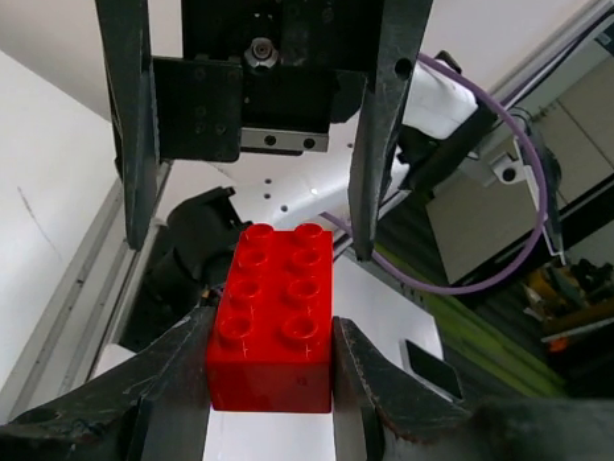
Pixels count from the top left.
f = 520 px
What's the z-distance of the spot at <590, 242> from the camera?
(A) 87.7 inches
(B) 160.9 inches
Answer: B
Using depth, how far is the spot at <351, 46> from the spot at <134, 152>?
(A) 4.2 inches
(B) 2.2 inches
Answer: A
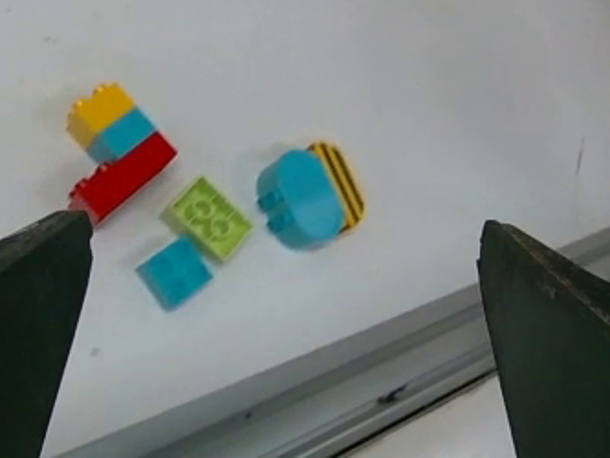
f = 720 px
What's the z-distance of the spot at <218, 123> from the camera?
(A) 5.8 inches
(B) 10.5 inches
(C) 19.1 inches
(D) 3.2 inches
Answer: C
Using depth, how far is the spot at <251, 449> from the spot at <524, 13>?
(A) 18.6 inches
(B) 29.0 inches
Answer: A
